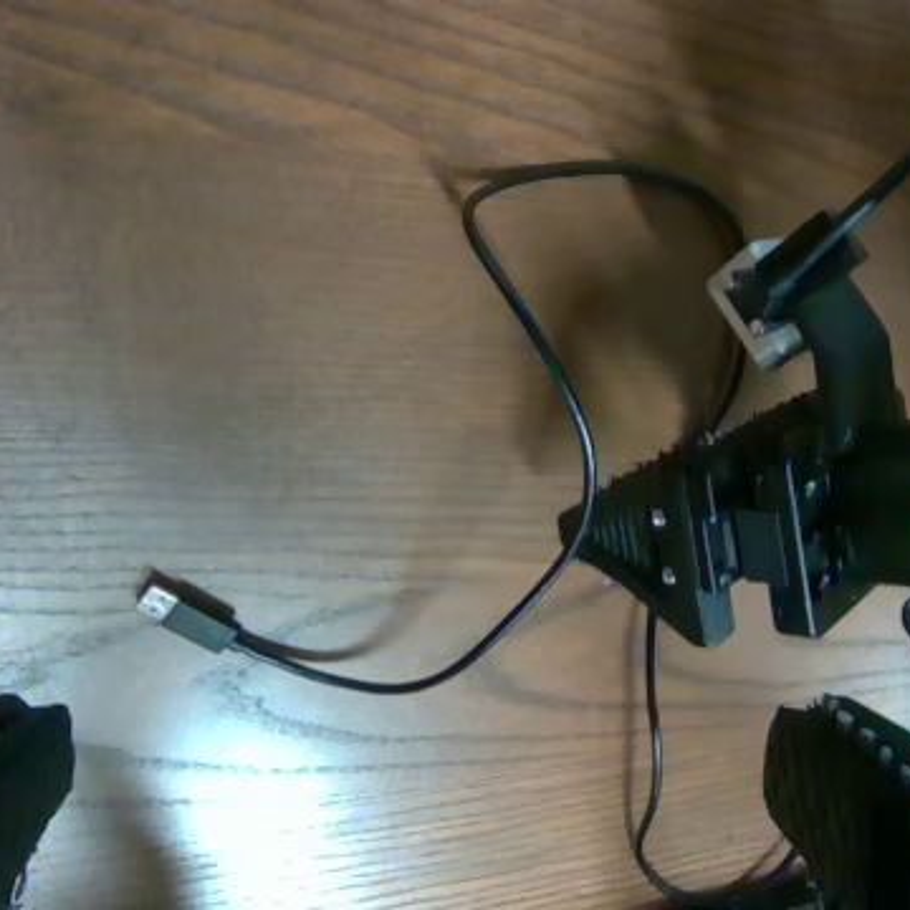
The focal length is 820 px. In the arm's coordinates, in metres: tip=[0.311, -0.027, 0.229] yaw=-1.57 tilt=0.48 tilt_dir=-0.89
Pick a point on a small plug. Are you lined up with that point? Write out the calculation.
Small plug: at (180, 607)
Where the gripper would land: (187, 450)
Gap right in the picture ≈ -0.005 m
Gap up in the picture ≈ -0.061 m
Picture right, in the arm's axes = (cos(yaw), sin(yaw)) = (cos(-1.57), sin(-1.57)) = (0.001, -1.000)
Picture up, in the arm's axes = (-sin(yaw), cos(yaw)) = (1.000, 0.001)
Move = gap right × picture right + gap up × picture up = -0.005 × (0.001, -1.000) + (-0.061) × (1.000, 0.001) = (-0.061, 0.005) m
Goal = tip + move = (0.311, -0.027) + (-0.061, 0.005) = (0.250, -0.022) m
Distance to move = √((-0.061)² + 0.005²) = 0.061 m
Lined up (within 0.02 m)? 0.061 ≥ 0.02, so no
